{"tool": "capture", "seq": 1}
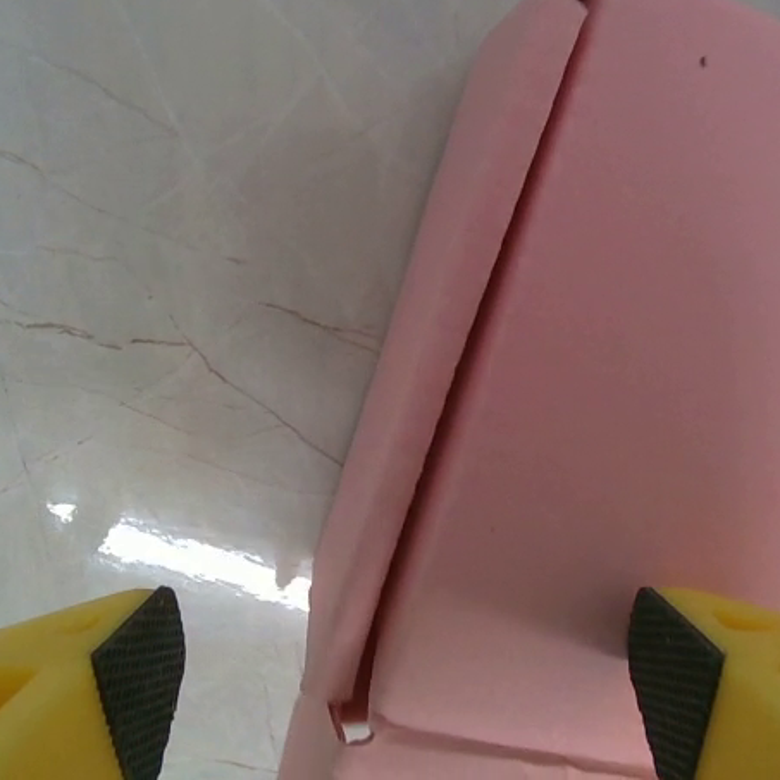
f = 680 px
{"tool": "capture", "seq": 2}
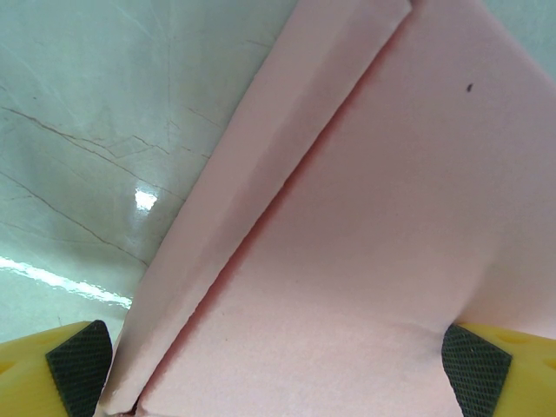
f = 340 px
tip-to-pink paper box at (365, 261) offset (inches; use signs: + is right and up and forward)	(+0.8, +1.2, -0.3)
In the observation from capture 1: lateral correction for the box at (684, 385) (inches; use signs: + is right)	+1.5
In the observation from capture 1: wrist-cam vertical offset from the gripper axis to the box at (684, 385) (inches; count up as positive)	+1.1
